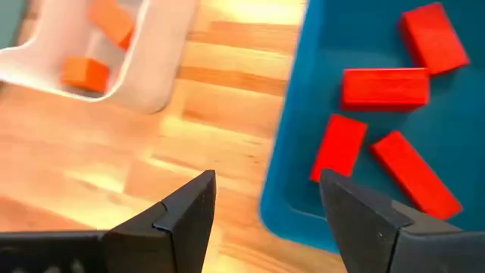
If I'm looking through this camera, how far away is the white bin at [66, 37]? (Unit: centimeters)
In this image, the depth of the white bin is roughly 27.0 centimetres.
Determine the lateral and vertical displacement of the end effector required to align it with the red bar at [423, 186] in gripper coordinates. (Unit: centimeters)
Aligning the claw with the red bar at [423, 186] in the gripper's frame takes 13.0 centimetres right and 4.9 centimetres down.
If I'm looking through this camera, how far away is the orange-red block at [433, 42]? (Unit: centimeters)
In this image, the depth of the orange-red block at [433, 42] is roughly 20.7 centimetres.
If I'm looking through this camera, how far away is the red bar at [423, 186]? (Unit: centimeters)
In this image, the depth of the red bar at [423, 186] is roughly 19.4 centimetres.
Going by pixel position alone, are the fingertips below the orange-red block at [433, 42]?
Yes.
